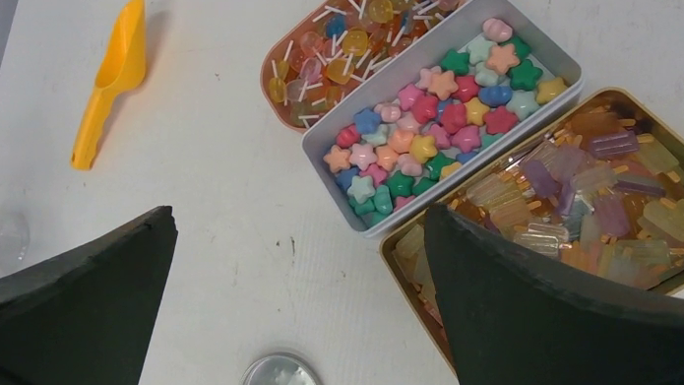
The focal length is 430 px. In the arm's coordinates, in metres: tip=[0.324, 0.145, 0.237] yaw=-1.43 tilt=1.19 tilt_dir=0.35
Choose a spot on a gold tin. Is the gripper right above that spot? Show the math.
Gold tin: pixel (671, 133)
Going straight down, the gripper lands at: (428, 249)
Gap right in the picture ≈ 0.155 m
Gap up in the picture ≈ 0.060 m
Picture right, in the arm's axes = (cos(yaw), sin(yaw)) = (cos(-1.43), sin(-1.43)) = (0.140, -0.990)
Picture up, in the arm's axes = (-sin(yaw), cos(yaw)) = (0.990, 0.140)
Move = gap right × picture right + gap up × picture up = 0.155 × (0.140, -0.990) + 0.060 × (0.990, 0.140) = (0.081, -0.145) m
New position = tip + move = (0.324, 0.145) + (0.081, -0.145) = (0.405, 0.000) m
Distance to move = √(0.081² + (-0.145)²) = 0.166 m
Lined up (within 0.02 m)? 0.166 ≥ 0.02, so no
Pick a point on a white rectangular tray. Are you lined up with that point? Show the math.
White rectangular tray: pixel (396, 69)
Going straight down, the gripper lands at: (428, 249)
Gap right in the picture ≈ -0.005 m
Gap up in the picture ≈ 0.135 m
Picture right, in the arm's axes = (cos(yaw), sin(yaw)) = (cos(-1.43), sin(-1.43)) = (0.140, -0.990)
Picture up, in the arm's axes = (-sin(yaw), cos(yaw)) = (0.990, 0.140)
Move = gap right × picture right + gap up × picture up = -0.005 × (0.140, -0.990) + 0.135 × (0.990, 0.140) = (0.133, 0.024) m
New position = tip + move = (0.324, 0.145) + (0.133, 0.024) = (0.457, 0.169) m
Distance to move = √(0.133² + 0.024²) = 0.135 m
Lined up (within 0.02 m)? 0.135 ≥ 0.02, so no
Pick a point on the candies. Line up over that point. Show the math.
Candies: pixel (454, 117)
Going straight down, the gripper lands at: (428, 249)
Gap right in the picture ≈ 0.033 m
Gap up in the picture ≈ 0.096 m
Picture right, in the arm's axes = (cos(yaw), sin(yaw)) = (cos(-1.43), sin(-1.43)) = (0.140, -0.990)
Picture up, in the arm's axes = (-sin(yaw), cos(yaw)) = (0.990, 0.140)
Move = gap right × picture right + gap up × picture up = 0.033 × (0.140, -0.990) + 0.096 × (0.990, 0.140) = (0.100, -0.019) m
New position = tip + move = (0.324, 0.145) + (0.100, -0.019) = (0.424, 0.126) m
Distance to move = √(0.100² + (-0.019)²) = 0.102 m
Lined up before the move (within 0.02 m)? 0.102 ≥ 0.02, so no
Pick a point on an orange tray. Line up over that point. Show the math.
Orange tray: pixel (268, 96)
Going straight down, the gripper lands at: (428, 249)
Gap right in the picture ≈ -0.125 m
Gap up in the picture ≈ 0.138 m
Picture right, in the arm's axes = (cos(yaw), sin(yaw)) = (cos(-1.43), sin(-1.43)) = (0.140, -0.990)
Picture up, in the arm's axes = (-sin(yaw), cos(yaw)) = (0.990, 0.140)
Move = gap right × picture right + gap up × picture up = -0.125 × (0.140, -0.990) + 0.138 × (0.990, 0.140) = (0.119, 0.143) m
New position = tip + move = (0.324, 0.145) + (0.119, 0.143) = (0.443, 0.288) m
Distance to move = √(0.119² + 0.143²) = 0.186 m
Lined up before the move (within 0.02 m)? 0.186 ≥ 0.02, so no
